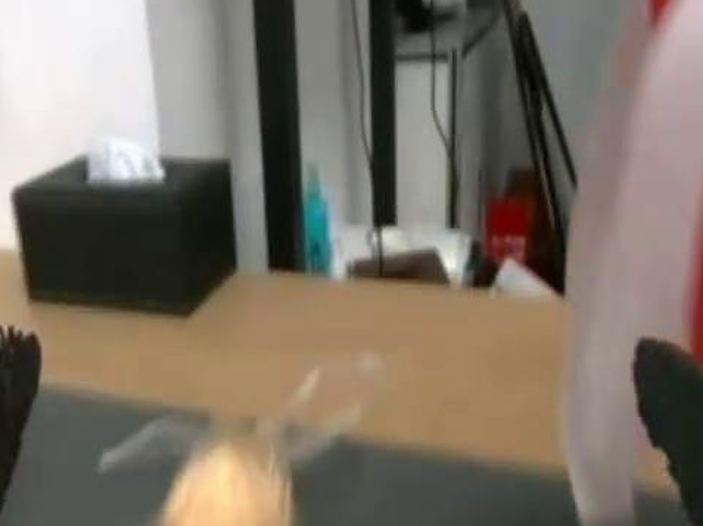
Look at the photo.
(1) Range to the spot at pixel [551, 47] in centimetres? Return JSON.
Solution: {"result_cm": 277.6}
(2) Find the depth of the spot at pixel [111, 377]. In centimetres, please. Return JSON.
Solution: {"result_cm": 59.7}
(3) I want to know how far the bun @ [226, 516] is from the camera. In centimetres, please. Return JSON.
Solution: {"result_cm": 37.0}
